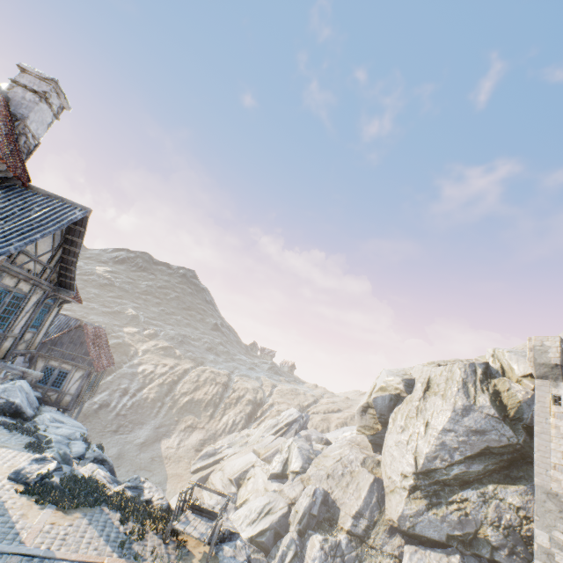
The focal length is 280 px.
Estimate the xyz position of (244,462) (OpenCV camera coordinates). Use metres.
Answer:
(-4.63, 22.94, 35.72)

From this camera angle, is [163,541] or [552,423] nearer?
[163,541]

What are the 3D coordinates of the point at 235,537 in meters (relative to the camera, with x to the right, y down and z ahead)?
(-1.84, 10.16, 11.20)

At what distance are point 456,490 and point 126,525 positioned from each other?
22451mm

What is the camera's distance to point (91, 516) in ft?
33.2

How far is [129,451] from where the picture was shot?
120 feet

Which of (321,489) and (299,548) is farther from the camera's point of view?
(321,489)

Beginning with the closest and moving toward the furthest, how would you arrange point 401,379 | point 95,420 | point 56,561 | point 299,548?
point 56,561
point 299,548
point 401,379
point 95,420

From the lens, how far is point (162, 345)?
226ft

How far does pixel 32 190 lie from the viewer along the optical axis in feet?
32.9

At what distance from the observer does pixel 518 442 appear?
1997cm

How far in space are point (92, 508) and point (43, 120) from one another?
15.6m

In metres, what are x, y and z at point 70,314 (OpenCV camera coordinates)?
(-45.94, 7.19, 61.38)

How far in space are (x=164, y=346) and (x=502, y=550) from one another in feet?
217

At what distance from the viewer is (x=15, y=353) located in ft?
41.2

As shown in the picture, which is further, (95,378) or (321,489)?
(321,489)

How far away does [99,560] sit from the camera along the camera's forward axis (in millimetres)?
8289

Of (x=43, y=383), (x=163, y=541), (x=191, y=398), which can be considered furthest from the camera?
(x=191, y=398)

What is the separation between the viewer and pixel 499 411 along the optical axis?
21.6m

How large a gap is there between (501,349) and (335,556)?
22696 millimetres

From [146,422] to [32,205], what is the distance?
141 ft

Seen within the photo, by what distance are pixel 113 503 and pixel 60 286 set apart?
887 cm

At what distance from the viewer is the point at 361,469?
28469mm
